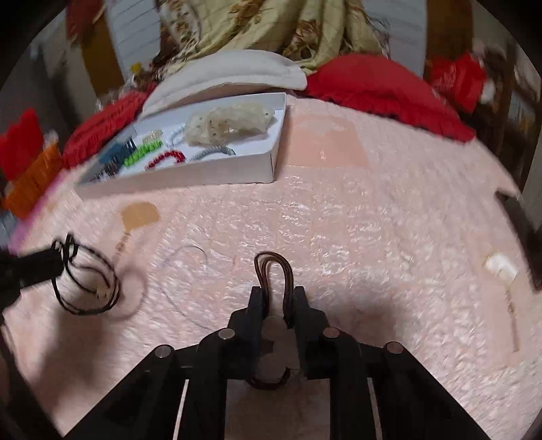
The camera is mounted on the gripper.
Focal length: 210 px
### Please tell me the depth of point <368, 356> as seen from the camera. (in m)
0.066 m

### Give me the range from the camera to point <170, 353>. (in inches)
2.5 in

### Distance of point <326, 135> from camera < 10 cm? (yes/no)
no

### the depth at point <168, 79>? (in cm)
35.5 cm

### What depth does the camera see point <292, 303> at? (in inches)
4.2 in

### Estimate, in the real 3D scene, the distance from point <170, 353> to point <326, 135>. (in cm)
27.2 cm

